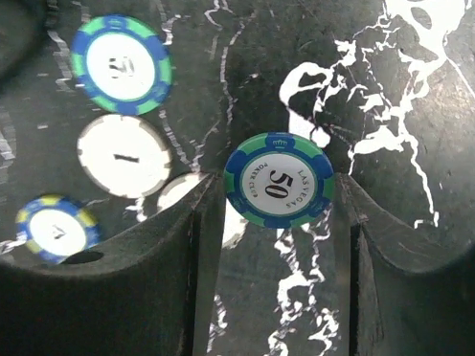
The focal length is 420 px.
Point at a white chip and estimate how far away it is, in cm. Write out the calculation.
Position in the image: (123, 153)
Edges: (96, 119), (151, 192)
Span in the image = sqrt((151 - 96)^2 + (192 - 119)^2) = 91 px
Real span ≈ 3.9 cm
Distance = focal length * real span / span in the image = 420 * 3.9 / 91 = 18.0 cm
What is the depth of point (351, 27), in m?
0.149
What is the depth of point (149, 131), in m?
0.173
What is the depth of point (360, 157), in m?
0.170
